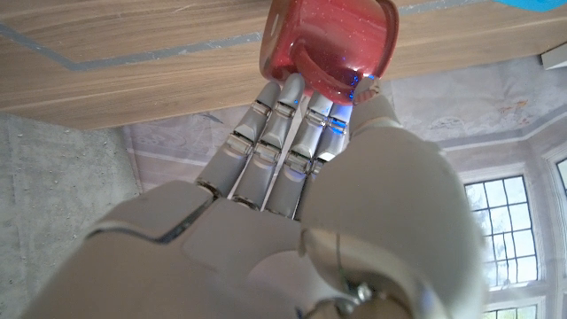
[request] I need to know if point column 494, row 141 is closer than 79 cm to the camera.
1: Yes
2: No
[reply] 1
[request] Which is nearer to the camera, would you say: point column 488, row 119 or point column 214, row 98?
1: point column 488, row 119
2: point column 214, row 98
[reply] 2
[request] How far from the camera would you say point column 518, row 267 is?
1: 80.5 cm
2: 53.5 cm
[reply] 2
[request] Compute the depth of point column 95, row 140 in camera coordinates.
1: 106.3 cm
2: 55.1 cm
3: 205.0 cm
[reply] 2
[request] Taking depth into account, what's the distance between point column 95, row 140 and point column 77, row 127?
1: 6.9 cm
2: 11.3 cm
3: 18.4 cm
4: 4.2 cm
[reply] 1
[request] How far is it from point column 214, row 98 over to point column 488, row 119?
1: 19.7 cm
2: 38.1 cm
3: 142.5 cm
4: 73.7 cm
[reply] 4
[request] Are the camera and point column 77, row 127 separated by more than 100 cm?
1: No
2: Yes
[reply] 1
